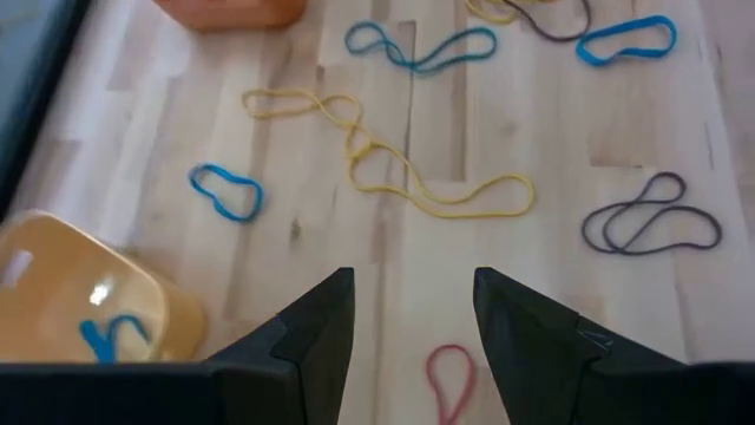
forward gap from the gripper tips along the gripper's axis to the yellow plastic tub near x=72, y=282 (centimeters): 17.1
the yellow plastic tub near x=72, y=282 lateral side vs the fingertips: left
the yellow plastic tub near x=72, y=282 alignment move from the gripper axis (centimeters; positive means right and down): -26.0, 9.9
